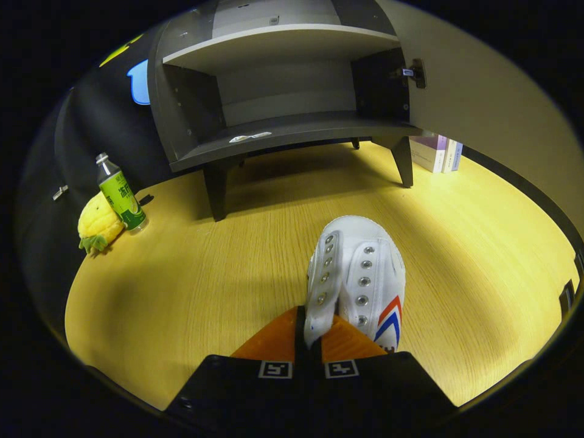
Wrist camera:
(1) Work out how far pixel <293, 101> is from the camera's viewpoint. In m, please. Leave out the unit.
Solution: 0.41
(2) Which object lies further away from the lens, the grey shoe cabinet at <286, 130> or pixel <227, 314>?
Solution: grey shoe cabinet at <286, 130>
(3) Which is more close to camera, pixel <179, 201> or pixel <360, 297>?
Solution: pixel <360, 297>
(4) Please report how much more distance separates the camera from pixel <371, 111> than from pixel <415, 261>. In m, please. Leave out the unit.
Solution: 0.16
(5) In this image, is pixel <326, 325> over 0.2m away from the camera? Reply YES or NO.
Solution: NO
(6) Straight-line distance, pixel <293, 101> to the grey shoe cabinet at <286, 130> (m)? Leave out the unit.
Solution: 0.26
